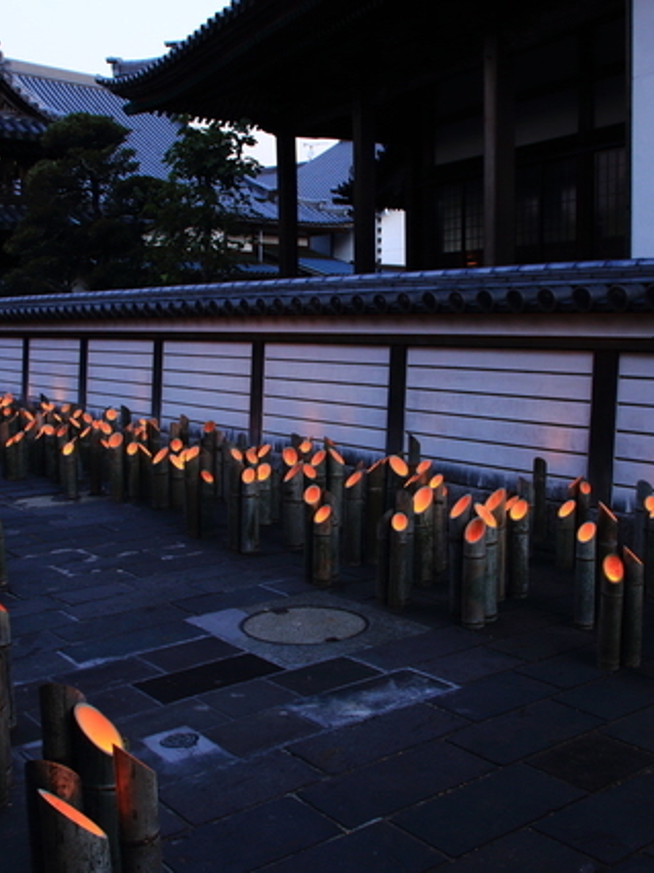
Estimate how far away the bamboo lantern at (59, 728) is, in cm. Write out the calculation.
Edge pixels: (63, 683), (50, 761)
Physical size ≈ 30.7 cm
Size in the image = √((63 − 50)² + (761 − 683)²) = 79 px
Focal length ≈ 890 px
Distance = focal length × physical size / size in the image = 890 × 30.7 / 79 = 345.9 cm
